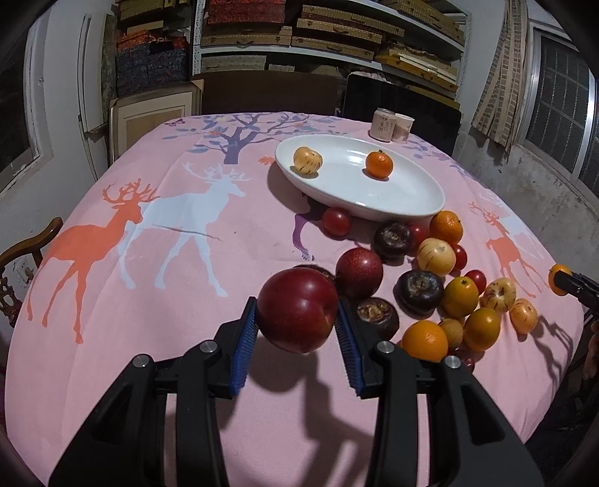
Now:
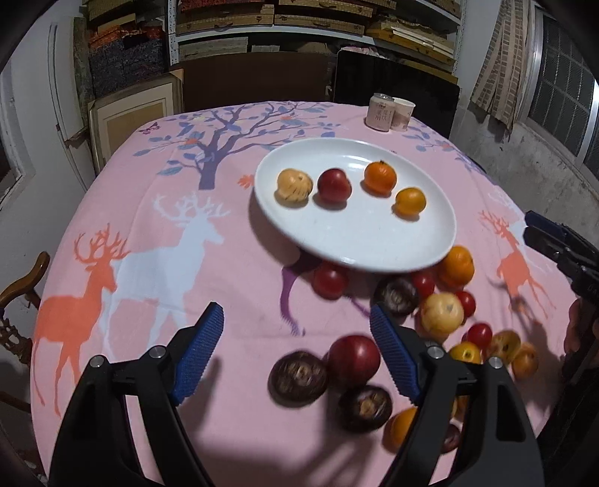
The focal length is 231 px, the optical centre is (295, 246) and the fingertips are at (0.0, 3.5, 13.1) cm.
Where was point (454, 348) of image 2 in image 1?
[451, 282]
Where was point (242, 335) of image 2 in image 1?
[257, 255]
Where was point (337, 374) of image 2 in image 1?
[345, 285]
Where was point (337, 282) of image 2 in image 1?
[343, 222]
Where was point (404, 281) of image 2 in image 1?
[400, 225]
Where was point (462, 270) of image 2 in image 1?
[452, 226]
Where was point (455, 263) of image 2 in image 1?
[445, 220]
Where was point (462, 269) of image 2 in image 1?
[452, 225]
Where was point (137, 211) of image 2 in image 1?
[168, 171]
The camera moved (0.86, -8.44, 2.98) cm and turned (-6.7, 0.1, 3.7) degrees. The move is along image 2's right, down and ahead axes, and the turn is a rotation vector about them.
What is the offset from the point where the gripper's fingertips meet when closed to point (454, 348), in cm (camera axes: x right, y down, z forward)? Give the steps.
In image 1: (451, 282)
Lens distortion: too large to triangulate
Depth ≈ 14.5 cm
Right of the camera ≈ 13.3 cm
Down from the camera ≈ 8.5 cm
Offset = (right, down, depth) - fingertips = (13.3, 8.5, 14.5) - (0.0, 3.5, 13.1) = (13.3, 5.0, 1.4) cm
Between the fingers? no
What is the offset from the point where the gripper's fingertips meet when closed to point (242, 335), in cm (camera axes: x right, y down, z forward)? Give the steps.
In image 1: (257, 255)
Lens distortion: small
Corrected for the turn = (257, 255) rotated by (6.7, -0.1, -3.7) degrees = (256, 230)
Shift in y = 230 - 335 = -105 px
Pixels from centre = 230 - 246 = -16 px
Depth = (focal length · move down - pixels from centre · move ahead) / shift = (231 · (-8.44) - (-16) · 2.98) / (-105) = (-1949.64 - (-47.68)) / (-105) = -1901.96 / (-105) = 18.1 cm
Right of the camera ≈ -4.5 cm
Down from the camera ≈ 7.4 cm
Offset = (right, down, depth) - fingertips = (-4.5, 7.4, 18.1) - (0.0, 3.5, 13.1) = (-4.5, 3.9, 5.0) cm
Between the fingers? no
